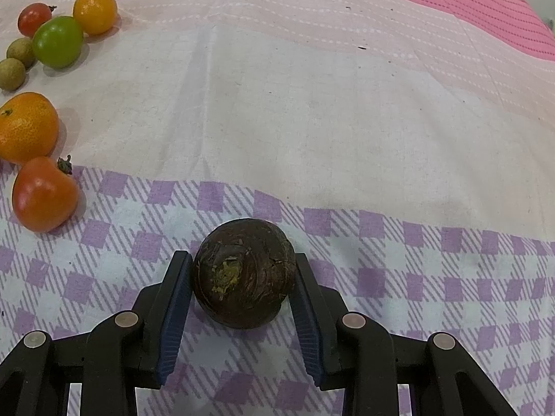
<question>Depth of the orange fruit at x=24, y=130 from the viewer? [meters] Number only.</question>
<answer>0.128</answer>
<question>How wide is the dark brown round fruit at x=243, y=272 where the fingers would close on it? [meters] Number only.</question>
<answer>0.036</answer>
